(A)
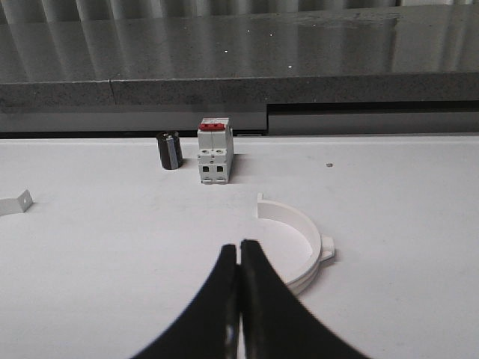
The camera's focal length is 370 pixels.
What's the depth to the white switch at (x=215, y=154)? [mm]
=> The white switch at (x=215, y=154) sits about 447 mm away.
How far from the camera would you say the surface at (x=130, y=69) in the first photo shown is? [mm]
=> I'd estimate 585 mm.
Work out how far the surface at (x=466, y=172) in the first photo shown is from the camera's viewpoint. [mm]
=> The surface at (x=466, y=172) in the first photo shown sits about 458 mm away.
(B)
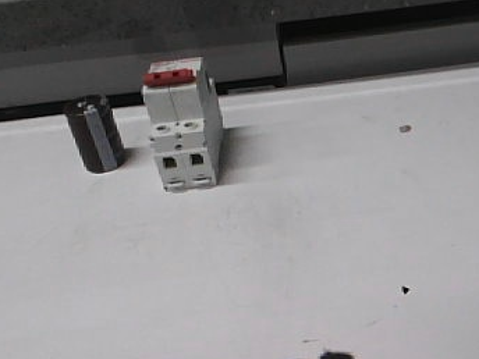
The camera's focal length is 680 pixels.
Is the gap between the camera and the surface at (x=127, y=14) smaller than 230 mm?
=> nope
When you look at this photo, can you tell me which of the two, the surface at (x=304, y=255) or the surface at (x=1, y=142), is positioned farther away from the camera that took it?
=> It would be the surface at (x=1, y=142).
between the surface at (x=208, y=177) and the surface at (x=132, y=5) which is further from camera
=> I think the surface at (x=132, y=5).
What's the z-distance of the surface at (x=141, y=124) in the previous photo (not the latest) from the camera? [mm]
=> 591 mm, roughly.
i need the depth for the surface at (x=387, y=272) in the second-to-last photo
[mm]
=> I'd estimate 329 mm.
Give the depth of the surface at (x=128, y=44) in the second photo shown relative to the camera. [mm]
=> Somewhere near 550 mm.
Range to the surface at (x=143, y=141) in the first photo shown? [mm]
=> It's about 583 mm away.
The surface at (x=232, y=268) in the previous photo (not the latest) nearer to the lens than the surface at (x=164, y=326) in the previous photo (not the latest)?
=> yep
